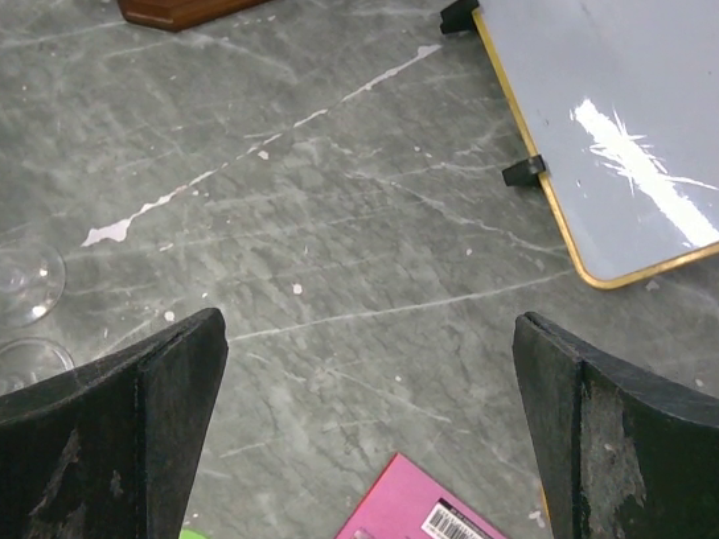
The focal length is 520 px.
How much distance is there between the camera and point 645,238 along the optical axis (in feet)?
1.103

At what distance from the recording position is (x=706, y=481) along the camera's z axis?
6.2cm

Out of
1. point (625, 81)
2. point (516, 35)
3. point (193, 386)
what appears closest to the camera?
point (193, 386)

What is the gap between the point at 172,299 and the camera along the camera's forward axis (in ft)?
1.275

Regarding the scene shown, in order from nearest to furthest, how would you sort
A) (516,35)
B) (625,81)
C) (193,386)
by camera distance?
(193,386)
(625,81)
(516,35)

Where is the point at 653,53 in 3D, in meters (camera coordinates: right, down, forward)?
(0.199, -0.146, 0.335)

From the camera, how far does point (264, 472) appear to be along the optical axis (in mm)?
358

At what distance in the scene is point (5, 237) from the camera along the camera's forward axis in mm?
405

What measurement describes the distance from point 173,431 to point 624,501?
88 millimetres

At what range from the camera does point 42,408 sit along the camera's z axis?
0.251ft

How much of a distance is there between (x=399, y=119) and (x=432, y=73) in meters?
0.052

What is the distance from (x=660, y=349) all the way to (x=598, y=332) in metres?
0.047

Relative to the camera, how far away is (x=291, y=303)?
1.263ft

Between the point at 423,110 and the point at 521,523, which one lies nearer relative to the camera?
the point at 521,523

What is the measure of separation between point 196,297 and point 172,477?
0.942 feet

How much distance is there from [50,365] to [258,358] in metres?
0.147

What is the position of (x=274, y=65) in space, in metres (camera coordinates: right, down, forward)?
(-0.071, -0.170, 0.432)

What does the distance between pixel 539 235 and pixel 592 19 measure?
16.0 cm

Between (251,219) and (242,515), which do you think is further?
(251,219)

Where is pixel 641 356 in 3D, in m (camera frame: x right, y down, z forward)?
(0.206, 0.063, 0.367)

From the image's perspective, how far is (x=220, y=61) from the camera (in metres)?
0.435

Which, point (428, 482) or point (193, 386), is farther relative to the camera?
point (428, 482)

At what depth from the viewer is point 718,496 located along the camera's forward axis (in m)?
0.060
